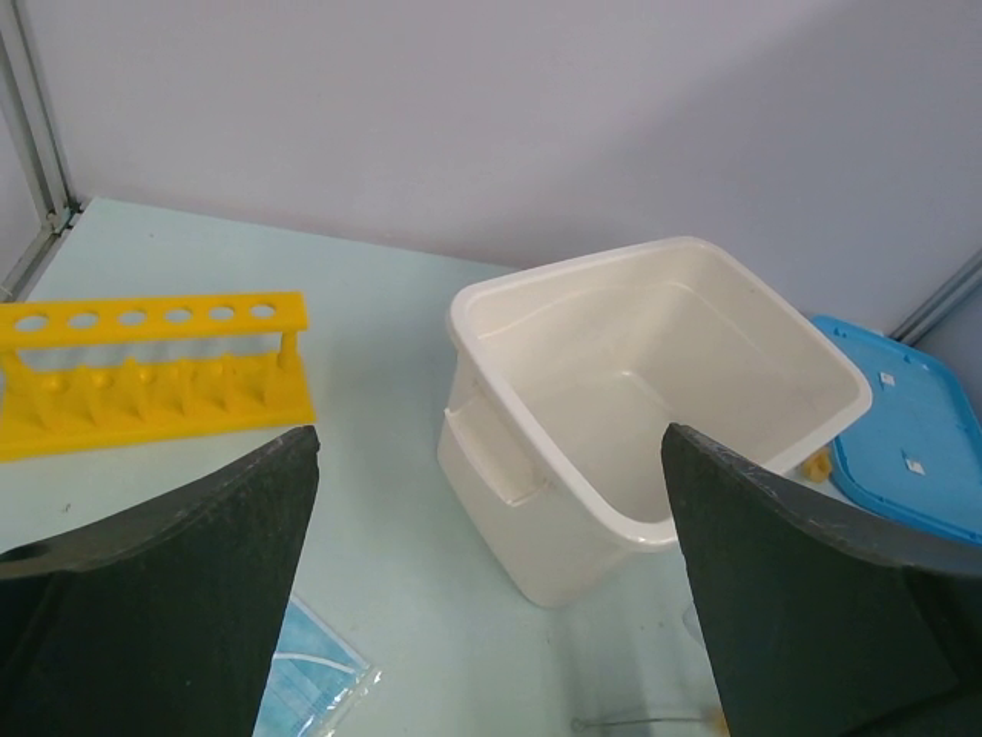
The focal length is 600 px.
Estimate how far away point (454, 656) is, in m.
0.45
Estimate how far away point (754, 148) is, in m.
0.69
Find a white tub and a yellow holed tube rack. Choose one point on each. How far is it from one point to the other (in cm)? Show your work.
White tub: pixel (591, 352), depth: about 63.7 cm
Yellow holed tube rack: pixel (80, 407), depth: about 48.1 cm
Gap across the image: about 44.1 cm
Depth gap = 63.7 - 48.1 = 15.6 cm
Total distance = sqrt(gap across the image^2 + depth gap^2) = sqrt(44.1^2 + 15.6^2) = 46.8 cm
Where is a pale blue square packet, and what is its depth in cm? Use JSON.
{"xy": [315, 679], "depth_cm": 41.0}
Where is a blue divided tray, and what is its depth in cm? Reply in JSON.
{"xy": [909, 459], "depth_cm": 73.0}
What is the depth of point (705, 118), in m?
0.66
